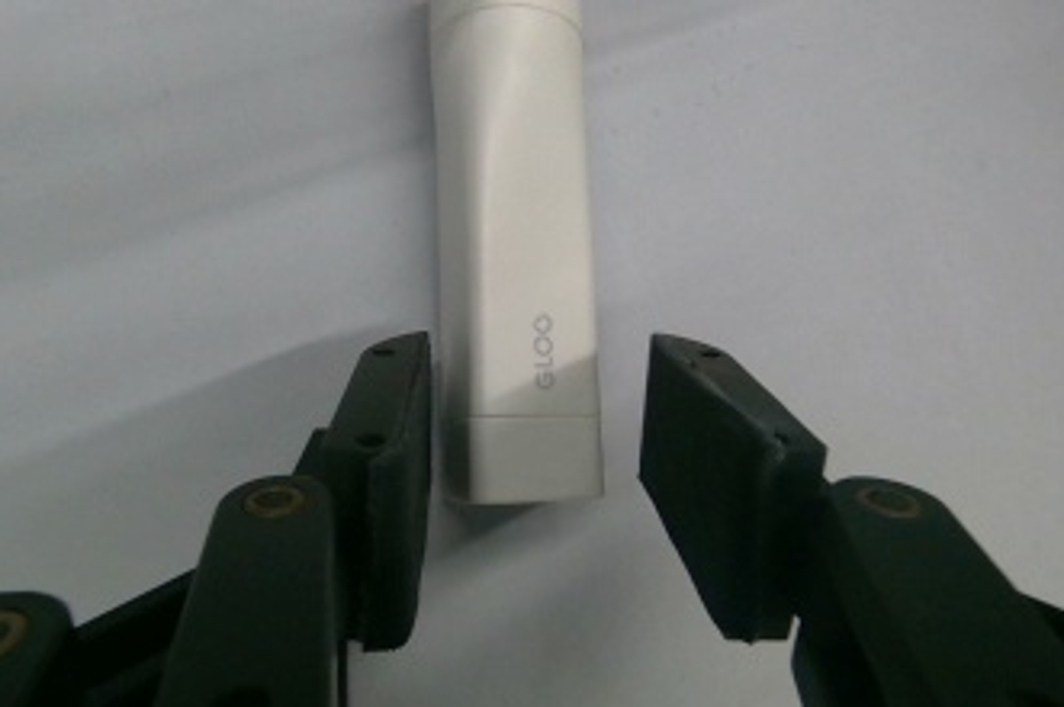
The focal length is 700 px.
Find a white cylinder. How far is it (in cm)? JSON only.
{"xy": [519, 287], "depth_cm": 9.3}
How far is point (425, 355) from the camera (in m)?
0.091
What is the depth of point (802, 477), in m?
0.072
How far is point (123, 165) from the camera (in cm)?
10.3
